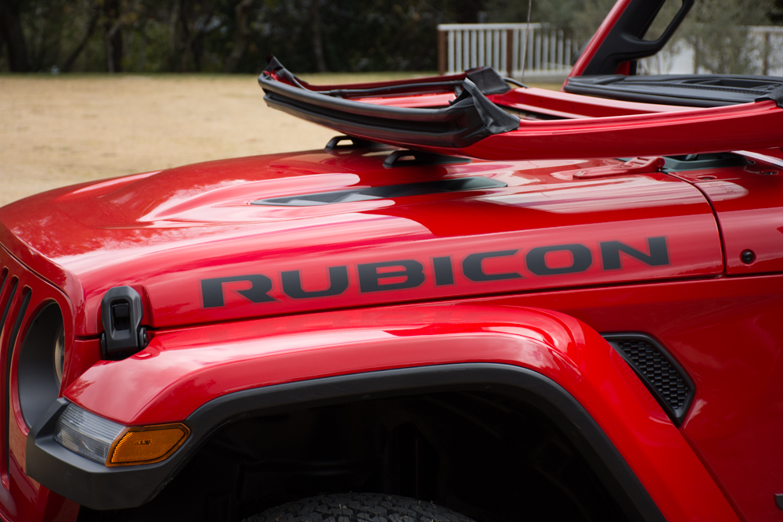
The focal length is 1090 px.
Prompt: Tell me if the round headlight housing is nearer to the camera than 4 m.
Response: yes

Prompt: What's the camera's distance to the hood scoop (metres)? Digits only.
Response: 1.88

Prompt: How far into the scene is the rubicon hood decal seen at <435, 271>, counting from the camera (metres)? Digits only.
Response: 1.67

